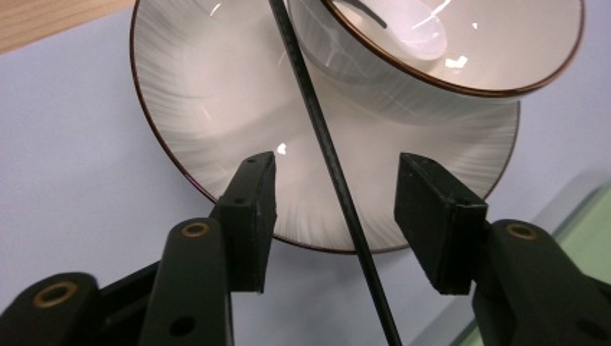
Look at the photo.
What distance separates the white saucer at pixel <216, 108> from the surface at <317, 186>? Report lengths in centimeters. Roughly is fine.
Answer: ~6 cm
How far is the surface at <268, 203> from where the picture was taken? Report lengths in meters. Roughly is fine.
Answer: 0.09 m from the camera.
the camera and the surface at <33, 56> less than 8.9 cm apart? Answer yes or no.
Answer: no
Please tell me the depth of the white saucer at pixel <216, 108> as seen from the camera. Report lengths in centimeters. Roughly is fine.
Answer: About 15 cm.
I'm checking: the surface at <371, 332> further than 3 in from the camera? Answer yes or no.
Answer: yes
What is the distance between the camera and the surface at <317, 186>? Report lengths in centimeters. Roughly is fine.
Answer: The surface at <317, 186> sits about 14 cm away.
